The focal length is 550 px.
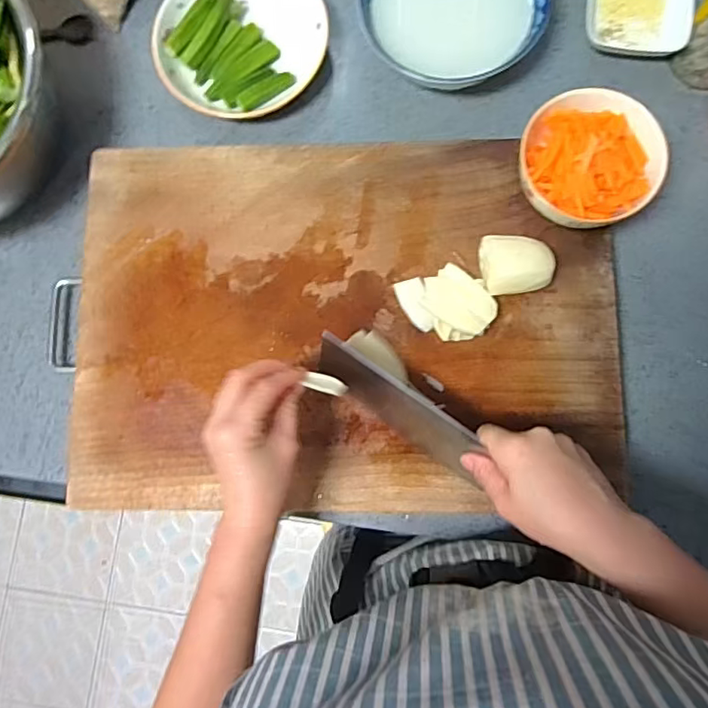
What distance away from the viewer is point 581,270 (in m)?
0.506

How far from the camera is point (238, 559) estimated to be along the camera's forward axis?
1.285 ft

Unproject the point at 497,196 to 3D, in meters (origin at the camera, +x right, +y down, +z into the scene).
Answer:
(0.135, -0.149, 0.520)

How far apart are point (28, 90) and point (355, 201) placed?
30.1 cm

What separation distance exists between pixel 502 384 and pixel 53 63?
56.3 cm

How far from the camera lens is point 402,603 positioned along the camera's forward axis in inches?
13.96

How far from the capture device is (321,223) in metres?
0.525

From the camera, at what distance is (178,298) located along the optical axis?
20.47 inches

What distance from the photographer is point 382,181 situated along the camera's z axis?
20.66 inches

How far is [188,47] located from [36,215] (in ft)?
0.756

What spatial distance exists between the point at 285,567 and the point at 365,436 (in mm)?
836

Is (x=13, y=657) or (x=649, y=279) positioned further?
(x=13, y=657)

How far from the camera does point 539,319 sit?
0.498 metres

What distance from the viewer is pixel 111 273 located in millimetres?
524

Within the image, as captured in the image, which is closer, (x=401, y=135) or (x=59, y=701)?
(x=401, y=135)

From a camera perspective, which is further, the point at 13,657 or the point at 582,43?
the point at 13,657

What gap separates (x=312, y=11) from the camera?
55.8 cm

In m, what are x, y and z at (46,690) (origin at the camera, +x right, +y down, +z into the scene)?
(-0.677, 0.740, 1.213)

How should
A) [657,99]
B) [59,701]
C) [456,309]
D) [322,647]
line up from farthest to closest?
[59,701], [657,99], [456,309], [322,647]

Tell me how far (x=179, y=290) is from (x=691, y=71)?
1.777 feet

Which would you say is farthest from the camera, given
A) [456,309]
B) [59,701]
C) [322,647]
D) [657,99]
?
[59,701]

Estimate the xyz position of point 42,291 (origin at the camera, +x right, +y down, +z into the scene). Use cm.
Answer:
(-31.3, -6.2, 55.4)

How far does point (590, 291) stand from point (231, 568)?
383 mm
